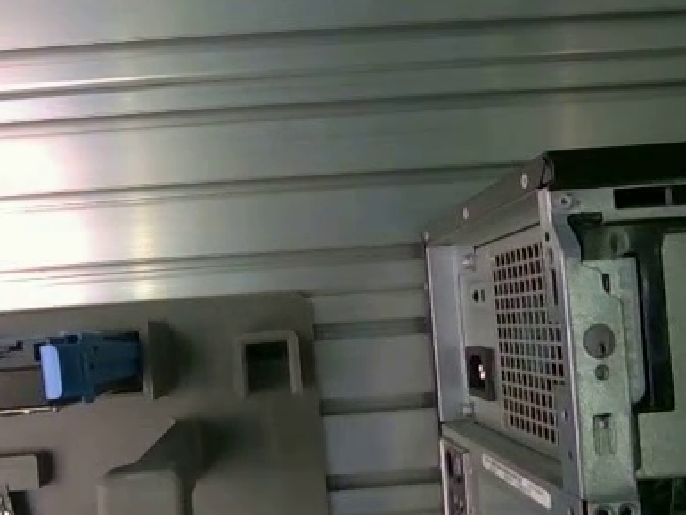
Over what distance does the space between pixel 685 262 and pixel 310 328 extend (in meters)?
0.191

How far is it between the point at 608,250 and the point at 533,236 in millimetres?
54

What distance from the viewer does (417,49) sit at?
1.295 ft

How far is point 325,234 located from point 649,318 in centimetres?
19.6

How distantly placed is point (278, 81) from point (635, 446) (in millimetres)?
257

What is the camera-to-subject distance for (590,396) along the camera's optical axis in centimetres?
20.7

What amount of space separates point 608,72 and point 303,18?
170 mm

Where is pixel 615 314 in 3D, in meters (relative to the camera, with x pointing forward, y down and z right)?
(0.211, 0.017, 0.079)

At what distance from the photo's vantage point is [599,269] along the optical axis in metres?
0.212

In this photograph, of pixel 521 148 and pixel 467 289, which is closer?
pixel 467 289

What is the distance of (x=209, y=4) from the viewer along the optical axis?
0.385m

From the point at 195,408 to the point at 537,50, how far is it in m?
0.268

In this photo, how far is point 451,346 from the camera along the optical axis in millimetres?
368

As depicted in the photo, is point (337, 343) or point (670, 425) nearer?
point (670, 425)

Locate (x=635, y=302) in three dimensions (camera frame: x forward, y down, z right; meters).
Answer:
(0.213, 0.013, 0.085)

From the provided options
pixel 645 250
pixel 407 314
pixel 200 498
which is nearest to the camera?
pixel 645 250

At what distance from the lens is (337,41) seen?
390 millimetres

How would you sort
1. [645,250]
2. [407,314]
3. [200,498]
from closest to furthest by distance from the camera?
1. [645,250]
2. [200,498]
3. [407,314]

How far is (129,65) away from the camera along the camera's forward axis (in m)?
0.377

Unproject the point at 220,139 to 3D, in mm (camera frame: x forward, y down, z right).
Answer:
(378, -63, -66)

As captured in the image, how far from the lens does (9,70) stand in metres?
0.370

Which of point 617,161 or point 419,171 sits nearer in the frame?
point 617,161

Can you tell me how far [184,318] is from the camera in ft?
1.195
